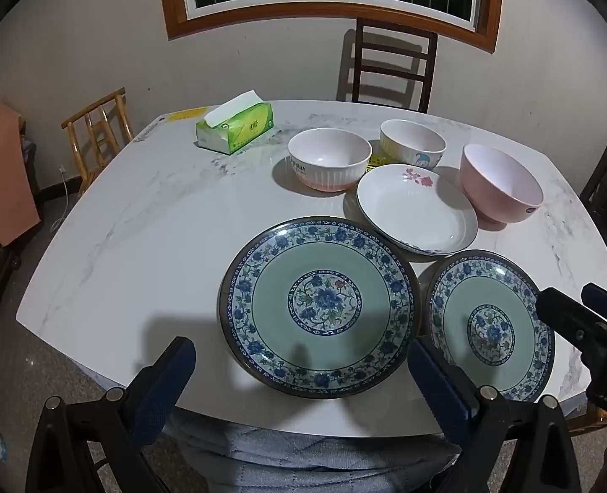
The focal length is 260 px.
**Question:** Could you estimate how far the white flowered plate near (417, 212) is from the camera?
**Answer:** 0.337 meters

**Question:** Locate a white marble table with one point.
**Answer:** (136, 231)

**Question:** Depth estimate for the green tissue pack near (236, 126), please.
**Answer:** 0.421 meters

**Question:** Where in the image do you see a ribbed white bowl, and how far from the camera (in m)?
**Answer:** (329, 159), 0.393 meters

